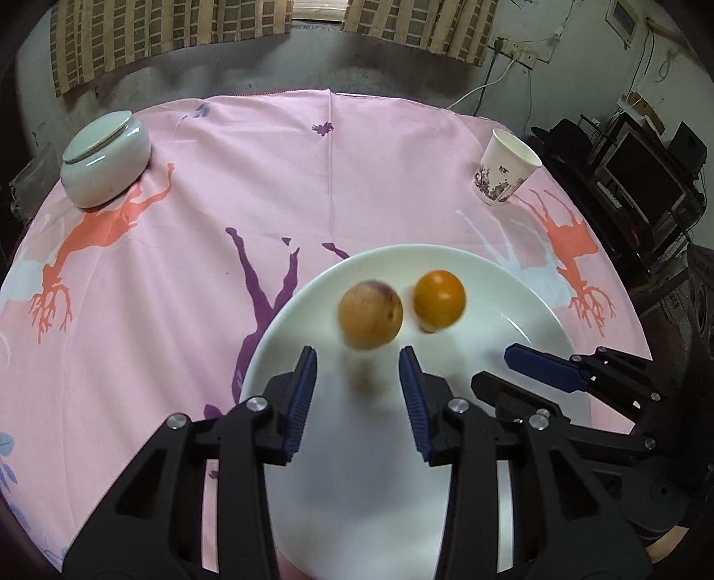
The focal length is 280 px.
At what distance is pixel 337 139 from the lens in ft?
1.035

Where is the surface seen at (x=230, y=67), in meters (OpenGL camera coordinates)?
(-0.409, 0.698, -0.606)

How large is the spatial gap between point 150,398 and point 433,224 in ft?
0.943

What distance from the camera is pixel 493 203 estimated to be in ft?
0.992

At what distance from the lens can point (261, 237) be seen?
0.217 m

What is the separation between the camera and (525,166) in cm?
24.5

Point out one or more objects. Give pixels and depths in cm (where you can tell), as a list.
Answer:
- pale green lidded jar [104, 164]
- orange-yellow tomato [440, 300]: 16.3 cm
- paper cup [506, 167]: 25.8 cm
- white plate [527, 285]
- tan striped melon [370, 314]: 14.8 cm

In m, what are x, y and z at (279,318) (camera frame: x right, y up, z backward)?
(-0.044, -0.020, -0.149)

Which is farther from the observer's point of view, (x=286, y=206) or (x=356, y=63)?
(x=356, y=63)

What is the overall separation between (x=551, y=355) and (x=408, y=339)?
0.323 feet

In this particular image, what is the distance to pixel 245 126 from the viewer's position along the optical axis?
1.021ft

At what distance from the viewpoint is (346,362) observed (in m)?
0.168

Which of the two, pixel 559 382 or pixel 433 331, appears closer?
pixel 559 382

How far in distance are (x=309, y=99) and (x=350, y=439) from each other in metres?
0.457

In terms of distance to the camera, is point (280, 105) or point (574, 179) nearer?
point (280, 105)

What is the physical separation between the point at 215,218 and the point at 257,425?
201mm

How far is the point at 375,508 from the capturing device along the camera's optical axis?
12.2 cm

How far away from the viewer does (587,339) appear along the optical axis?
0.698 ft
